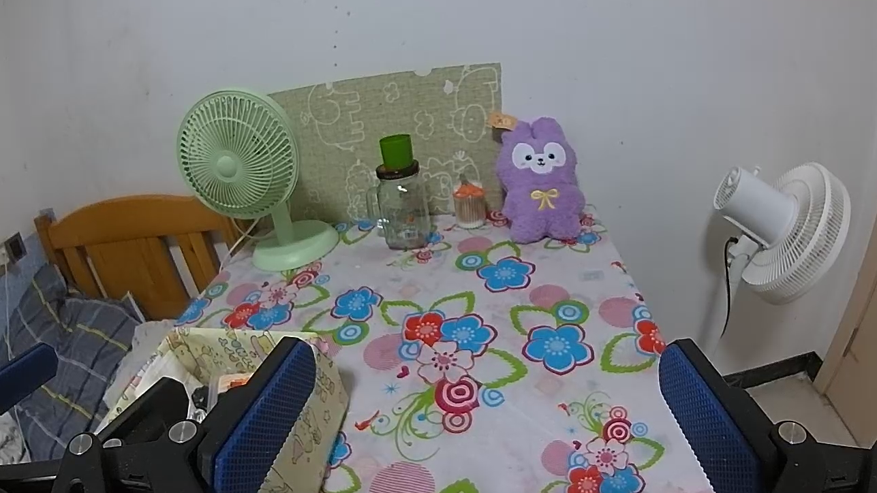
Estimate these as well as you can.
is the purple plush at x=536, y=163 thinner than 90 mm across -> no
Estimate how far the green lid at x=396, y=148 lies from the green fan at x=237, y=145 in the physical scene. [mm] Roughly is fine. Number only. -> 249
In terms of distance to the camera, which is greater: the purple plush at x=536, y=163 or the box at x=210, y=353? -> purple plush
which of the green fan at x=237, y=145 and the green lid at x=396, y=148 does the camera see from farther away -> green lid
